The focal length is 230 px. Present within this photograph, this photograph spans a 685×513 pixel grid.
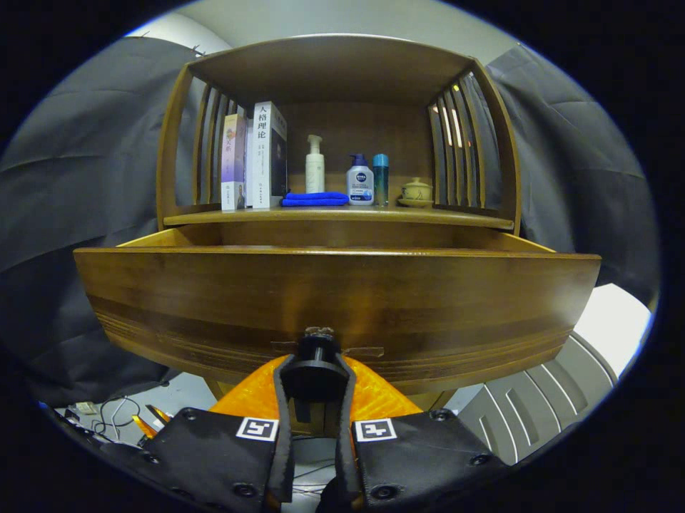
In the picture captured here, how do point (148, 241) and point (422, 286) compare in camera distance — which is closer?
point (422, 286)

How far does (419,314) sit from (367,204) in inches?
16.00

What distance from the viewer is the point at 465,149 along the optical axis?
0.39 m

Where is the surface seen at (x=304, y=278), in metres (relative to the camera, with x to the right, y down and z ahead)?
(-0.023, 0.015, 0.137)

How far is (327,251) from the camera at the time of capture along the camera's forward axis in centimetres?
13.4

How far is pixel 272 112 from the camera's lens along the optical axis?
14.70 inches

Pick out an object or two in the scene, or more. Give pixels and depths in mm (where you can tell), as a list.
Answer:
- wooden drawer (330, 300): 142 mm
- dark round knob (317, 355)
- countertop (466, 216): 289 mm
- small lidded pot (415, 191): 507 mm
- blue-capped bottle (359, 179): 490 mm
- white pump bottle (315, 165): 490 mm

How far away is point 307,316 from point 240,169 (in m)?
0.40

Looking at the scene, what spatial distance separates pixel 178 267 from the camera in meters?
0.13

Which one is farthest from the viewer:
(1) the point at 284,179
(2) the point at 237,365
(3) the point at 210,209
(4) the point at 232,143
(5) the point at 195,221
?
(1) the point at 284,179

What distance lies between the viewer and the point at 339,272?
137 millimetres

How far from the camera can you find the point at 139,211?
61.1 cm

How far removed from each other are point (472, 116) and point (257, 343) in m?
0.54

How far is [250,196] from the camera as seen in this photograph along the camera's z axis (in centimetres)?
45.3

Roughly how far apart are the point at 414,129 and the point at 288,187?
0.41 metres

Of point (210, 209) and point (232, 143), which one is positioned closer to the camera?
point (232, 143)

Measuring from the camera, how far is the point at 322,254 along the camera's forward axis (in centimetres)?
13.3

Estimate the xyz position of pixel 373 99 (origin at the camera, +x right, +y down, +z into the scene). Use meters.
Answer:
(0.101, -0.507, 0.508)
